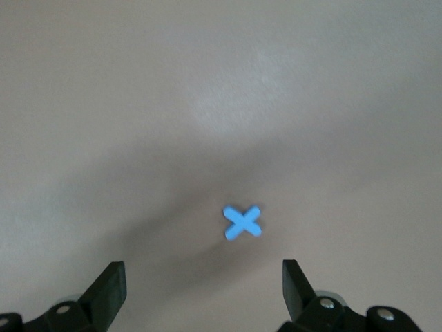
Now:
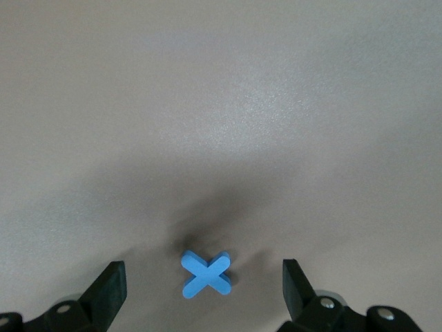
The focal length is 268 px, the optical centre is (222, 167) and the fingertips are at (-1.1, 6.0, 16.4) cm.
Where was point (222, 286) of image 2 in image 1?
[254, 229]
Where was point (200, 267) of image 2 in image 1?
[238, 216]
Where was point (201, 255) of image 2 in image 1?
[237, 208]
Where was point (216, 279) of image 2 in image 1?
[250, 224]
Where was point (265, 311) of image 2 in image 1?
[286, 247]
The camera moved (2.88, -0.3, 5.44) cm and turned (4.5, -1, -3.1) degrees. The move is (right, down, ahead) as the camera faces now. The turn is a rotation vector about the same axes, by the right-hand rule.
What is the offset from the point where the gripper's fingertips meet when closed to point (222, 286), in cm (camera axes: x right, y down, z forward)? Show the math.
Match in image 1: (254, 229)
Lens distortion: small
Without the rotation = (254, 229) rotated by (-4.5, 1, 3.1) degrees = (255, 254)
Disparity in x = 255 − 222 = 33 px
Pixels from centre = 255 − 222 = 33 px
Depth = (focal length × move right − pixels from centre × move ahead) ÷ disparity = (268 × 2.88 − 33 × 5.44) ÷ 33 = (771.84 − 179.52) ÷ 33 = 592.32 ÷ 33 = 17.9 cm
Right of the camera = (x − centre x) × depth ÷ focal length = (222 − 222) × 17.9 ÷ 268 = 0.0 cm
Down from the camera = (y − centre y) × depth ÷ focal length = (286 − 167) × 17.9 ÷ 268 = 7.9 cm
From the fingertips = (right, down, depth) − fingertips = (0.0, 7.9, 17.9) − (-1.1, 6.0, 16.4) = (1.1, 1.9, 1.5) cm
Would the fingertips close on that exact spot? no
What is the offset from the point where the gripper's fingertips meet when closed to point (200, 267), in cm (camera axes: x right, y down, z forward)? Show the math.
Match in image 1: (238, 216)
Lens distortion: small
Without the rotation = (238, 216) rotated by (-4.5, 1, 3.1) degrees = (240, 239)
Disparity in x = 240 − 200 = 40 px
Pixels from centre = 240 − 222 = 18 px
Depth = (focal length × move right − pixels from centre × move ahead) ÷ disparity = (268 × 2.88 − 18 × 5.44) ÷ 40 = (771.84 − 97.92) ÷ 40 = 673.92 ÷ 40 = 16.8 cm
Right of the camera = (x − centre x) × depth ÷ focal length = (200 − 222) × 16.8 ÷ 268 = -1.4 cm
Down from the camera = (y − centre y) × depth ÷ focal length = (267 − 167) × 16.8 ÷ 268 = 6.3 cm
From the fingertips = (right, down, depth) − fingertips = (-1.4, 6.3, 16.8) − (-1.1, 6.0, 16.4) = (-0.3, 0.3, 0.4) cm
Would the fingertips close on that exact spot? yes
